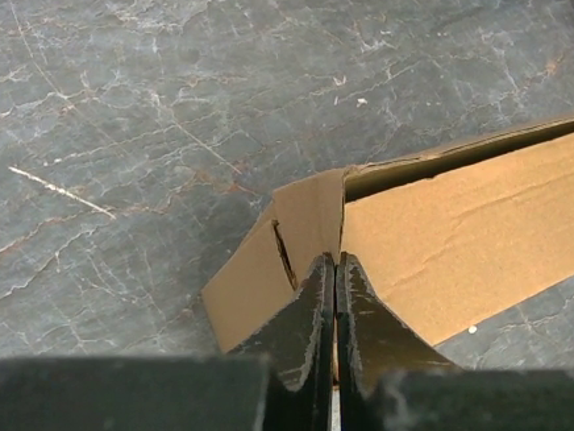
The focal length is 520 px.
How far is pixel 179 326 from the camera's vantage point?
13.25 inches

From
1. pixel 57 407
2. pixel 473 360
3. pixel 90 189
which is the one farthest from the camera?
pixel 473 360

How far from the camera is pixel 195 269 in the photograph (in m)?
0.35

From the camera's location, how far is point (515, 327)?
0.41m

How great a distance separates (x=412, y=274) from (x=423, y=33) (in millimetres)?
337

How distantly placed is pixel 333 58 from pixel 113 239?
0.729 feet

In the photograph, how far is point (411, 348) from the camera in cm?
8.1

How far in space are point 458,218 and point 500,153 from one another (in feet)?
0.16

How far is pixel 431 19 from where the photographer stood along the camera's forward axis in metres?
0.47

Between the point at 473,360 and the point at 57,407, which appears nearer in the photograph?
the point at 57,407

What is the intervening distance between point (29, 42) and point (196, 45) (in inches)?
4.29

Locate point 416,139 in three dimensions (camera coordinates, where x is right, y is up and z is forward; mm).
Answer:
(110, 64, 426)

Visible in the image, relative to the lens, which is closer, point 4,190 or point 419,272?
point 419,272

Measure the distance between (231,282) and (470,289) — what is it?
0.416 feet

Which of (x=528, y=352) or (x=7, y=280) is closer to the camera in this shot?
(x=7, y=280)

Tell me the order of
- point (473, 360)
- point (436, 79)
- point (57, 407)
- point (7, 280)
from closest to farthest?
point (57, 407) → point (7, 280) → point (473, 360) → point (436, 79)

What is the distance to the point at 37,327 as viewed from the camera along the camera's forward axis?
1.033ft

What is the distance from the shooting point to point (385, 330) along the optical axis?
0.09m

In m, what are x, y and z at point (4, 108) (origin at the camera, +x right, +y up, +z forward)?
(-0.176, 0.067, 0.341)

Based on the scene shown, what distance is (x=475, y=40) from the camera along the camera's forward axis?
0.48 meters

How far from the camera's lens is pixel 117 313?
12.94 inches

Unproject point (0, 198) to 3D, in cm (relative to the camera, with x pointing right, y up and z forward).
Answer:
(-17.1, 1.0, 32.7)

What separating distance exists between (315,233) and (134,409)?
0.457 feet
